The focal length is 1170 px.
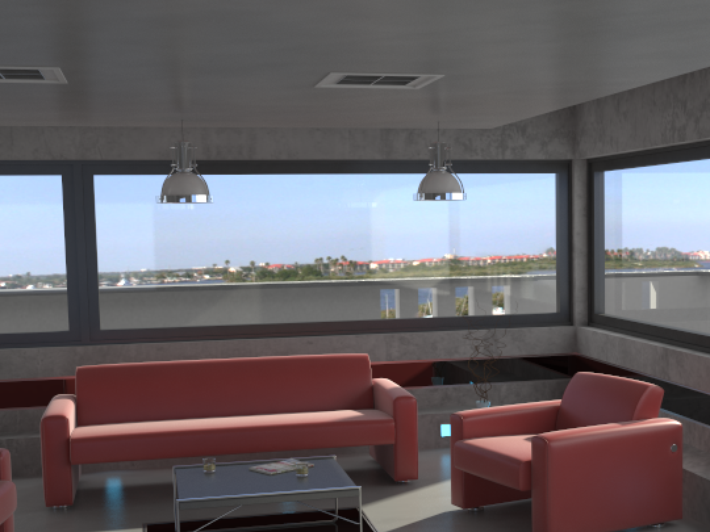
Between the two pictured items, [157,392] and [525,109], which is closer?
[525,109]

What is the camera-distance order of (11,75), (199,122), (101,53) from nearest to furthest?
(101,53)
(11,75)
(199,122)

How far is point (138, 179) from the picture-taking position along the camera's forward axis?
32.2ft

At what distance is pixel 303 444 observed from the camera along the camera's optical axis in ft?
27.1

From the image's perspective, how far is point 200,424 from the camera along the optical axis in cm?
829

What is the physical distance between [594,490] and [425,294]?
3747 mm

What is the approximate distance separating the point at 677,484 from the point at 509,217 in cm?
383

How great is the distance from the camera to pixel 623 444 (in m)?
6.84

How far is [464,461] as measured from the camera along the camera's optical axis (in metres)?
7.32

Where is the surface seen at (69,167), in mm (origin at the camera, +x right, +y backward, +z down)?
(-2277, -9674, -781)

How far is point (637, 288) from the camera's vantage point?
9.45 metres

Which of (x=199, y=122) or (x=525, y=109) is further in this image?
(x=199, y=122)

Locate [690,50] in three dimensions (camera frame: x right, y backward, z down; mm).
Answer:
(1444, -4966, -929)

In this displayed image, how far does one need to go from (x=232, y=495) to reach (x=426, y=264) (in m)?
4.21

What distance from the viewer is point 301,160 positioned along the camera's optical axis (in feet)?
32.7

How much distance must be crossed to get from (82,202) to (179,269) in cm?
93

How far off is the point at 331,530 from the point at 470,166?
4.04 meters

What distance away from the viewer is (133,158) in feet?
31.7

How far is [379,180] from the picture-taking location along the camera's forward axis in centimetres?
1016

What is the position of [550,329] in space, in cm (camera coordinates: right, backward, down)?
(175, -1032, 56)

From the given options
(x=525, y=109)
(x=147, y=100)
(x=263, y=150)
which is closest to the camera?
(x=147, y=100)

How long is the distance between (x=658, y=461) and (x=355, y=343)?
361 cm

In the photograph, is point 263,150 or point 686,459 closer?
point 686,459
